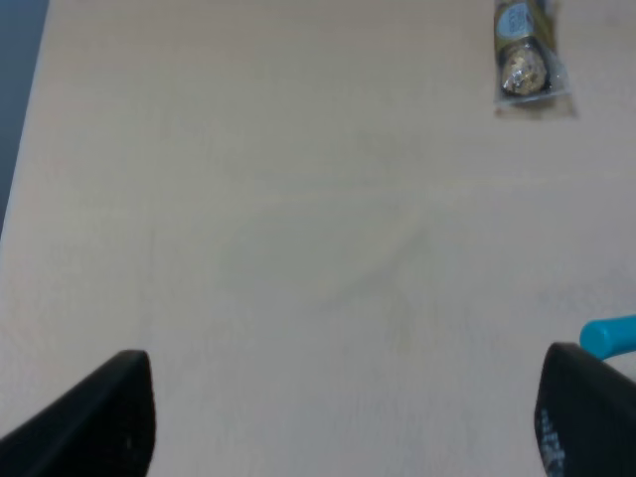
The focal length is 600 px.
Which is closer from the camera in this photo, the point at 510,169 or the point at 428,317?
the point at 428,317

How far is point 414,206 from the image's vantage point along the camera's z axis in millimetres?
416

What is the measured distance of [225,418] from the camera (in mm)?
345

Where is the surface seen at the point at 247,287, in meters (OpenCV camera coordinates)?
(-0.044, 0.034, 0.389)

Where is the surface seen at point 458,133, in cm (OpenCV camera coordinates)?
(10.4, -7.5, 44.7)

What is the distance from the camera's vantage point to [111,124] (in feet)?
1.519

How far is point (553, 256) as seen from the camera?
0.392 metres

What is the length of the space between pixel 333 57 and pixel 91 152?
0.202 meters

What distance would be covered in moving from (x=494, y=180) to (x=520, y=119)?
60 mm

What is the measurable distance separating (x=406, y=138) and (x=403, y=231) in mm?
80

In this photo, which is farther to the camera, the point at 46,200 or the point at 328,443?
the point at 46,200

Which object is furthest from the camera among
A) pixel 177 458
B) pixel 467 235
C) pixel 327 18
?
pixel 327 18

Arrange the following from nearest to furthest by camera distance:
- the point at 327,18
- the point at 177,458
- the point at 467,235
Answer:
1. the point at 177,458
2. the point at 467,235
3. the point at 327,18

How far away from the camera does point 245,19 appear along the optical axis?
0.517 metres

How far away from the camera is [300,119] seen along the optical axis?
459 mm

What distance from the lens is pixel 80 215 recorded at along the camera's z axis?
42.2cm

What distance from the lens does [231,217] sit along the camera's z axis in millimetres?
417

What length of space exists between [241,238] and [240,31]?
0.661 ft

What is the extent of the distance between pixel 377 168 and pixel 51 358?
0.808 feet

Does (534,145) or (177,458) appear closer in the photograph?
(177,458)

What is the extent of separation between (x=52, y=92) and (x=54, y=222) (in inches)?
4.85

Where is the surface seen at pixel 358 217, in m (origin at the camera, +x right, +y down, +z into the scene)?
(0.028, -0.012, 0.414)

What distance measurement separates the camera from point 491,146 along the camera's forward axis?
44.0 centimetres
